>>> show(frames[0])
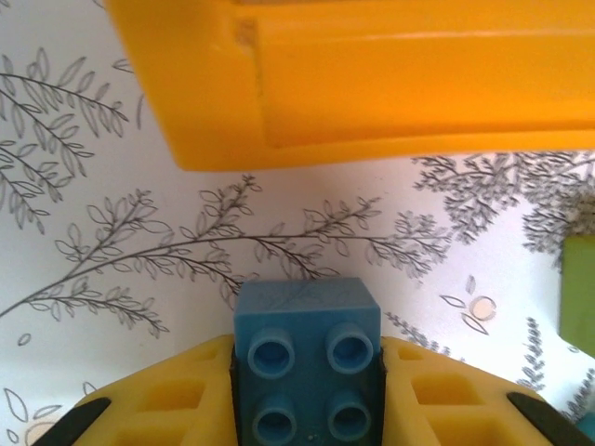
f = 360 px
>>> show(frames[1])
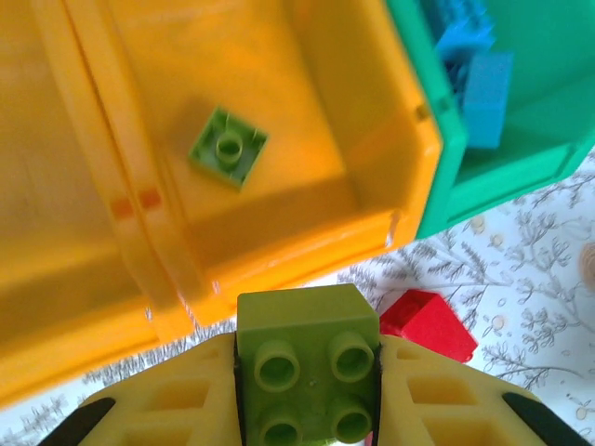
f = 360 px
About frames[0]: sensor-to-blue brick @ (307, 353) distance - 7.6 cm
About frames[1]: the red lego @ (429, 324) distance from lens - 19.4 cm
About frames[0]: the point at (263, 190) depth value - 9.2 cm
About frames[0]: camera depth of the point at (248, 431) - 7.9 cm
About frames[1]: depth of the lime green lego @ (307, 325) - 8.1 cm
